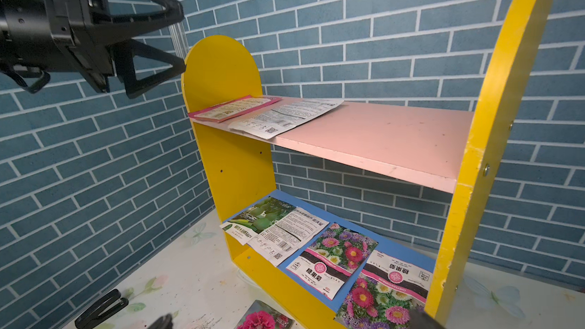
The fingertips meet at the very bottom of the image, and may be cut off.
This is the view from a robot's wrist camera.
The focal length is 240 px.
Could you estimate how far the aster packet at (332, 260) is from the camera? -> roughly 48.7 centimetres
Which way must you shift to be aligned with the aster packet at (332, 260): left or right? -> right
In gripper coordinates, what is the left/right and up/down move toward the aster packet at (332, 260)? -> 9.3 centimetres to the right / 25.5 centimetres down
